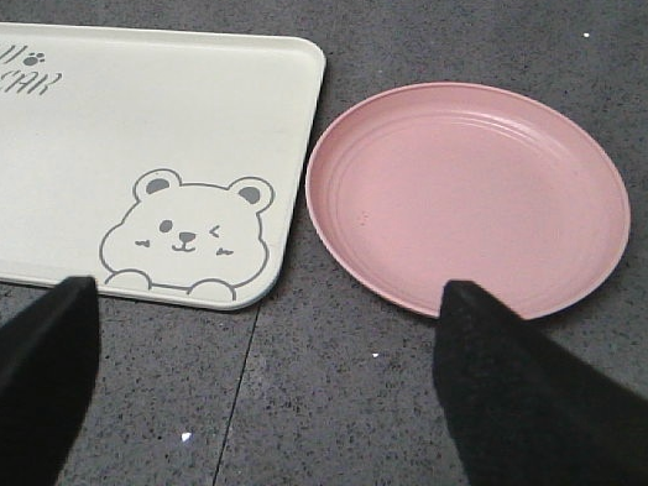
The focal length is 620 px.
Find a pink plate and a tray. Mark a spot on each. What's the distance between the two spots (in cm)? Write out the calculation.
Pink plate: at (442, 182), depth ≈ 42.5 cm
Tray: at (131, 158), depth ≈ 46.6 cm
Difference in the image plane ≈ 22.4 cm
Depth difference = 46.6 - 42.5 = 4.1 cm
Distance = √(difference in the image plane² + depth difference²) = √(22.4² + 4.1²) = 22.8 cm
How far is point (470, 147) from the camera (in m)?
0.441
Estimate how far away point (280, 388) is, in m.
0.344
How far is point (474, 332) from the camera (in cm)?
10.2
